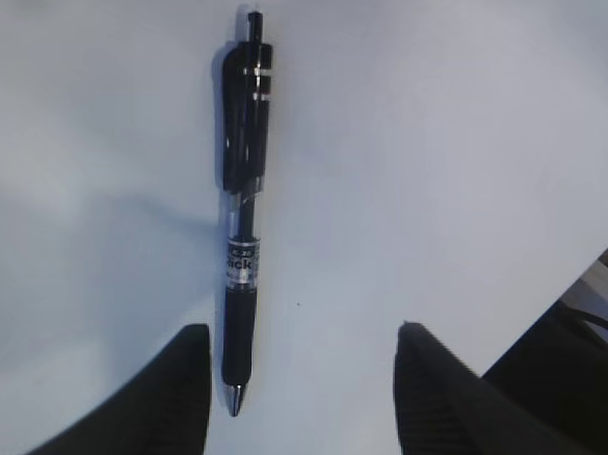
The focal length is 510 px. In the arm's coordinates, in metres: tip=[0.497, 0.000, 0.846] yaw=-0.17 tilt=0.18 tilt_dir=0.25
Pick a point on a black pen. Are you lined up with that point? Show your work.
Black pen: pixel (246, 65)
Where the gripper would land: (270, 253)
Offset right in the picture: about -0.008 m
Offset up in the picture: about 0.066 m
Picture right, in the arm's axes = (cos(yaw), sin(yaw)) = (cos(-0.17), sin(-0.17)) = (0.986, -0.169)
Picture up, in the arm's axes = (-sin(yaw), cos(yaw)) = (0.169, 0.986)
Move = offset right * picture right + offset up * picture up = -0.008 * (0.986, -0.169) + 0.066 * (0.169, 0.986) = (0.003, 0.066) m
New position = tip + move = (0.497, 0.000) + (0.003, 0.066) = (0.500, 0.066) m
Distance to move = sqrt(0.003^2 + 0.066^2) = 0.066 m
Lined up (within 0.02 m)? 0.066 >= 0.02, so no
